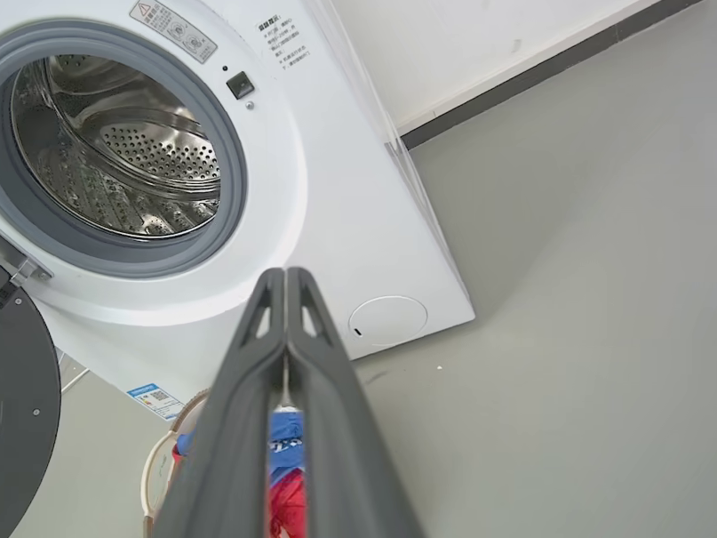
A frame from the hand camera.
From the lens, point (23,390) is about 50.8 centimetres away.
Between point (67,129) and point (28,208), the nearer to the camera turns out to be point (28,208).
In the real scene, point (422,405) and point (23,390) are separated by 54.7 centimetres, point to point.
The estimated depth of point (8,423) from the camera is 48.6 centimetres.
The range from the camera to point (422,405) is 65.9 centimetres.
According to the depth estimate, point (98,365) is 68.8 centimetres from the camera.
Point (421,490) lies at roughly 58.3 centimetres from the camera.
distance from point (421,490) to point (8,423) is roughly 53.2 centimetres
